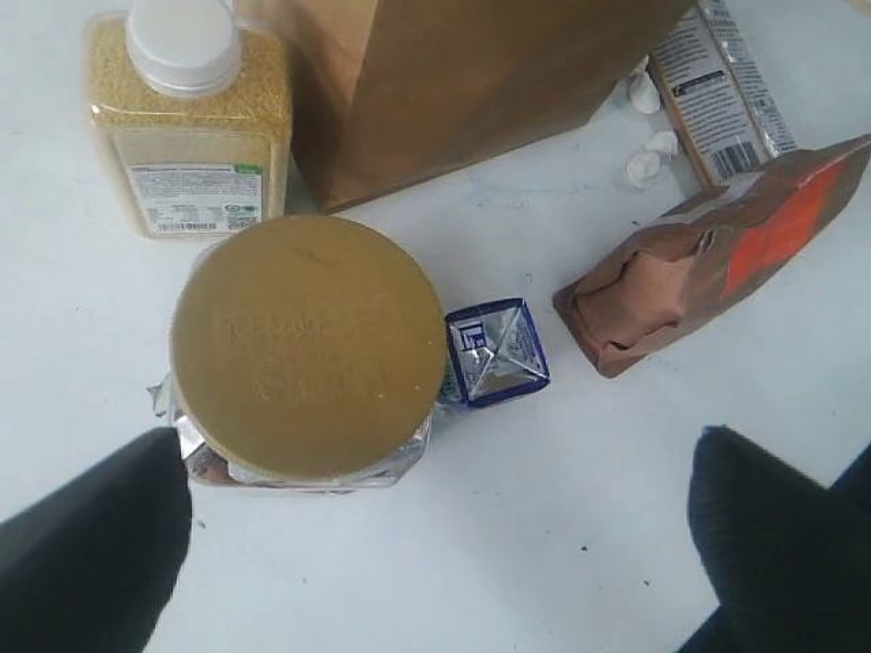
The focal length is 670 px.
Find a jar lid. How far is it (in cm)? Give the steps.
Pixel: (309, 343)
Edges: (170, 350), (445, 356)
Size in pixels = sqrt((445 - 170)^2 + (356 - 350)^2) = 275 px
True size ≈ 9.0 cm
Depth = focal length * true size / size in pixels = 670 * 9.0 / 275 = 21.9 cm
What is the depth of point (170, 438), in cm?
11.1
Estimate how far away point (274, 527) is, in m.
0.35
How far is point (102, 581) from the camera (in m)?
0.09
